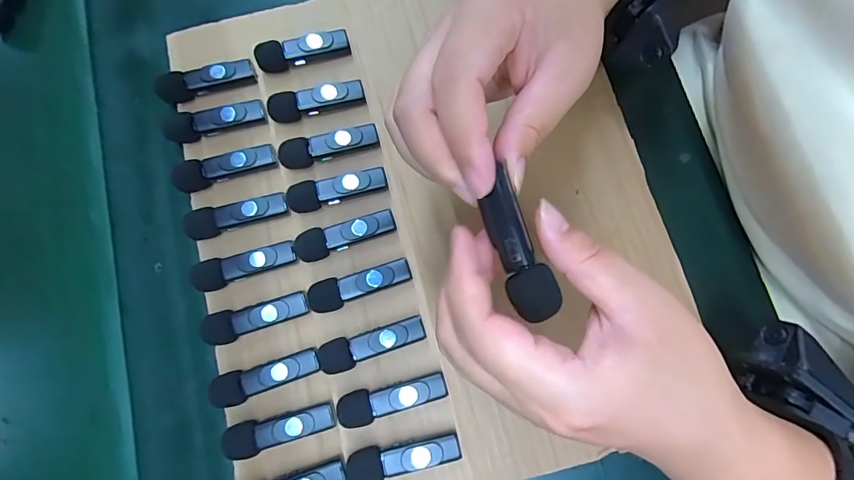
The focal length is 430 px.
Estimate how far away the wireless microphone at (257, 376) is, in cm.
25.9
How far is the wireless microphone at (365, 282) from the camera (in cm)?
26.9
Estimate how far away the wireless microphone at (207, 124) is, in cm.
28.8
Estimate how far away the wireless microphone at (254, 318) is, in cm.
26.4
